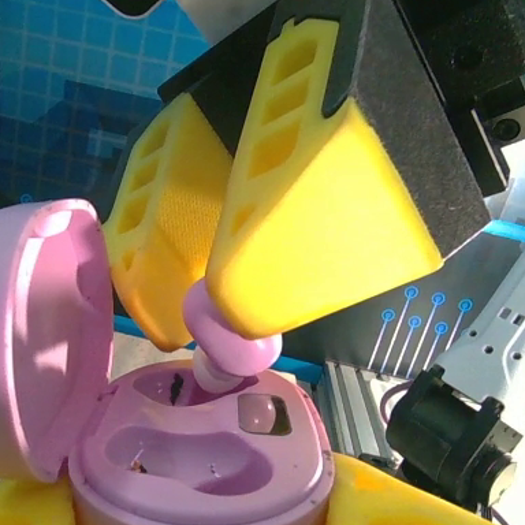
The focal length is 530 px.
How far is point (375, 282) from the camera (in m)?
0.092
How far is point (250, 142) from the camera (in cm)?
9.9
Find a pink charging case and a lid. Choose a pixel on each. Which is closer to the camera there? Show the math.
Pink charging case: at (231, 450), depth ≈ 8.1 cm
Lid: at (4, 406), depth ≈ 6.1 cm
Comparison: 6.1 < 8.1
Closer: lid
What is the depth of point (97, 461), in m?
0.073
